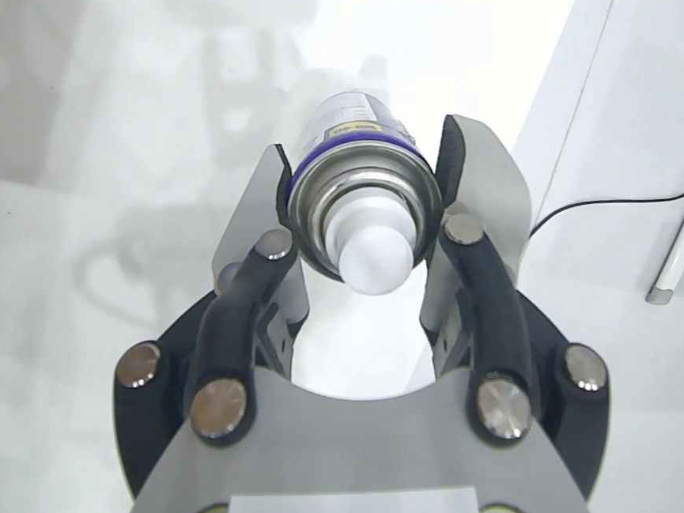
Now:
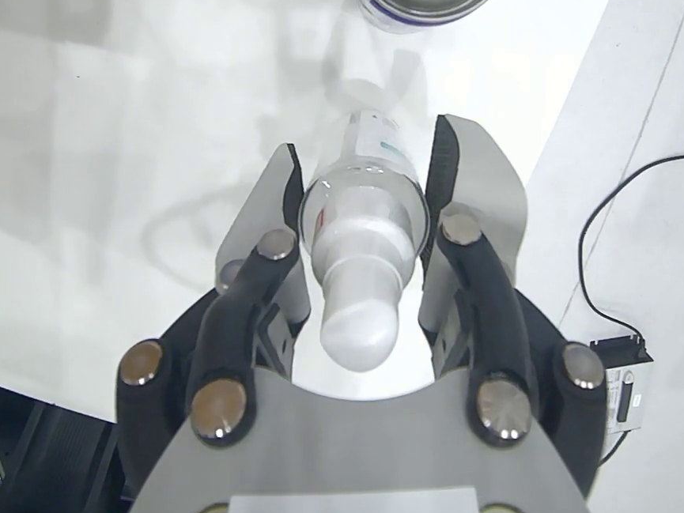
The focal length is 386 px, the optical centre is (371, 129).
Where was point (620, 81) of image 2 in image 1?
[533, 136]
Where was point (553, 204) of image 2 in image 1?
hidden
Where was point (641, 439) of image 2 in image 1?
hidden
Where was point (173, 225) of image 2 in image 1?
[104, 352]
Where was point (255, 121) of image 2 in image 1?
[193, 254]
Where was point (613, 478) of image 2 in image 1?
hidden
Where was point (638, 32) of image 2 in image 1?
[549, 93]
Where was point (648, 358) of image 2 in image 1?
hidden
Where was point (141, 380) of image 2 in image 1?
on the gripper
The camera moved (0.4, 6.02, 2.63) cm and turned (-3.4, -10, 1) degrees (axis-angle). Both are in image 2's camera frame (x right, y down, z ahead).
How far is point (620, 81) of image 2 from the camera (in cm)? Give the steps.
Same point in image 1: (533, 136)
Lens distortion: too large to triangulate
Depth by eye ≈ 75.8 cm
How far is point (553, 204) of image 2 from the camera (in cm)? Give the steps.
Same point in image 1: hidden, so can't triangulate
Depth by eye ≈ 81.2 cm
